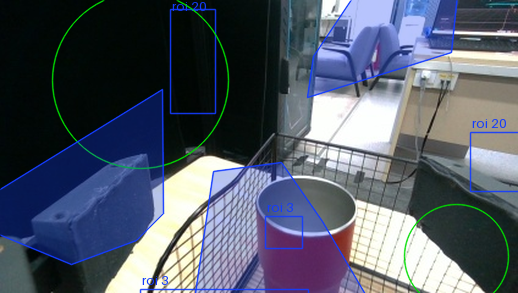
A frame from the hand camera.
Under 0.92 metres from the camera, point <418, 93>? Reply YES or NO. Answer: NO
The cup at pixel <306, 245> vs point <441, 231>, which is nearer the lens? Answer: Point <441, 231>
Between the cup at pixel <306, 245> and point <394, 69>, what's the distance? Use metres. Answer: 3.47 metres
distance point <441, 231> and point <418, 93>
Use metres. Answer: 1.45 metres
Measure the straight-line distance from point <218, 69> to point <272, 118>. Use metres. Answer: 0.39 metres
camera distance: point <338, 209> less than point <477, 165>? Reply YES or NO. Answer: YES
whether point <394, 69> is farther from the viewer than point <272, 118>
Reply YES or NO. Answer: YES
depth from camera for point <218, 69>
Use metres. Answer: 1.38 metres
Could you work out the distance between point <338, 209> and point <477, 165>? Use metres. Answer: 2.02 metres
